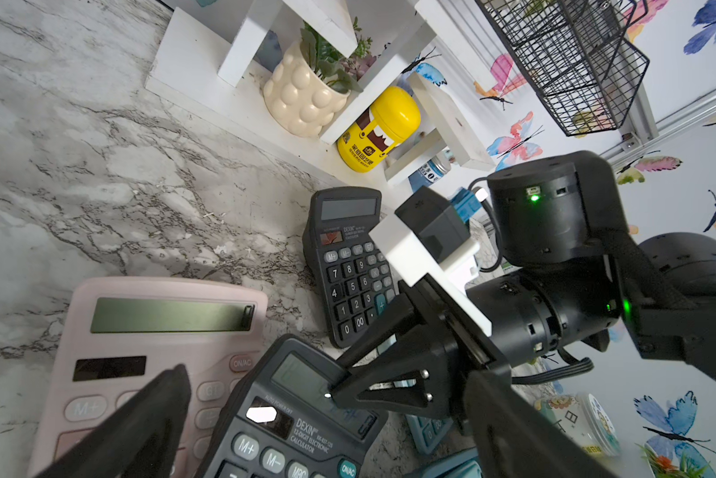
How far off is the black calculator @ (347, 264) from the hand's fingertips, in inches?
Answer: approx 9in
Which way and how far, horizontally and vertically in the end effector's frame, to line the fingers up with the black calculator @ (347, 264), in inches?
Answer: Move 1in to the right and 4in down.
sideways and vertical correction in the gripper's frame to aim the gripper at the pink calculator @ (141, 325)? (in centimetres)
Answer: It's 11cm to the left and 5cm down.
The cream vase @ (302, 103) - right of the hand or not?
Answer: Nope
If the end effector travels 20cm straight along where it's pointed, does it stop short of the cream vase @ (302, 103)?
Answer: Yep
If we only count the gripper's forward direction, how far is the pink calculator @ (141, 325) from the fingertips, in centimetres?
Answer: Estimated 7cm.
